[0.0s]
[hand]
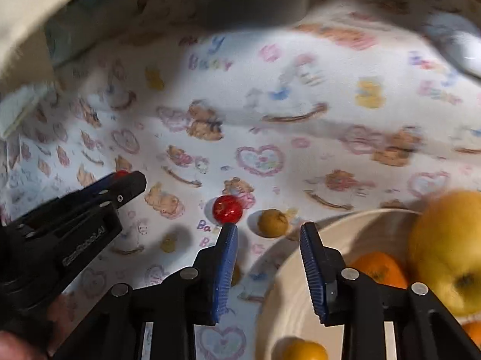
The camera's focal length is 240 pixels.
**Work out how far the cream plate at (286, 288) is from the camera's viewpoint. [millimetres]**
143 mm.

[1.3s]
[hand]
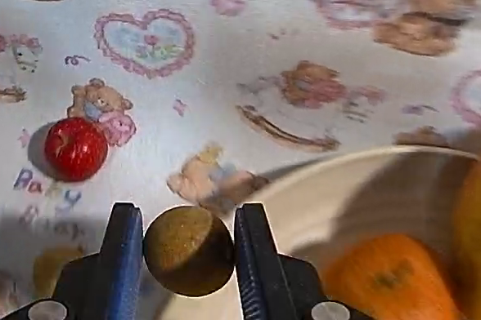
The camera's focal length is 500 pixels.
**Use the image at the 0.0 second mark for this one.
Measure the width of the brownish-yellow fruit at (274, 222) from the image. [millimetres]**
25 mm.

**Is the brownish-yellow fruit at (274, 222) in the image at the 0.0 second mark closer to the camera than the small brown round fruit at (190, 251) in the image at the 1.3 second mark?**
No.

